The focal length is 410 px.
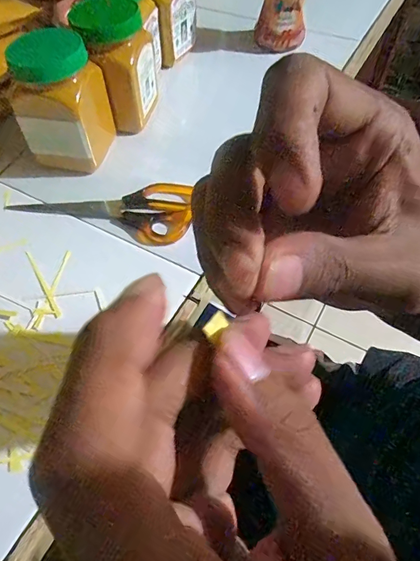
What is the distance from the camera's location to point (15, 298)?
0.307 meters

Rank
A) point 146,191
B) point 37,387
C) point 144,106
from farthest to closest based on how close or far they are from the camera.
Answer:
1. point 144,106
2. point 146,191
3. point 37,387

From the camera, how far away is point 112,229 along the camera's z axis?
349 millimetres

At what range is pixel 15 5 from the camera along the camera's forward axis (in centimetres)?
39.3

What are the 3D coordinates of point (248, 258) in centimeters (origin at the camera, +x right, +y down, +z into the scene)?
(1.0, -0.6, 11.2)

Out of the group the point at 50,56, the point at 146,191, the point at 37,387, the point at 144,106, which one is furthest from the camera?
the point at 144,106

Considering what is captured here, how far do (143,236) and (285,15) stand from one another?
0.327 meters

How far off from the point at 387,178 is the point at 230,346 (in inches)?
3.22

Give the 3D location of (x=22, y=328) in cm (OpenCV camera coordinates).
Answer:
(-13.7, 3.5, 29.2)

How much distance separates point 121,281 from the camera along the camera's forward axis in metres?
0.319

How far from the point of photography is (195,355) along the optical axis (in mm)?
113

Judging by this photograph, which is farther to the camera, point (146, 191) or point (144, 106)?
point (144, 106)

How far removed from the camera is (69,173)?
1.274 ft

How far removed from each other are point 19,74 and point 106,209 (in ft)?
0.408

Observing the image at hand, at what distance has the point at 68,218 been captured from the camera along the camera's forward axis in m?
0.354

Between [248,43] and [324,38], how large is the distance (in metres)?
0.116

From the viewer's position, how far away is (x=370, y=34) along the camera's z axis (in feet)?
1.699

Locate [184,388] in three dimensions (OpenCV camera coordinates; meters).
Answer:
(-0.007, 0.029, 0.110)

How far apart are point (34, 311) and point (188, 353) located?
22.7 centimetres

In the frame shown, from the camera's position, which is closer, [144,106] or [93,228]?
[93,228]

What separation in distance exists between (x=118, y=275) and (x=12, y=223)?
11.6cm

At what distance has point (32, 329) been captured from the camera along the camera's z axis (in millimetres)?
292

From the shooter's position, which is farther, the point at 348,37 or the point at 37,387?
the point at 348,37
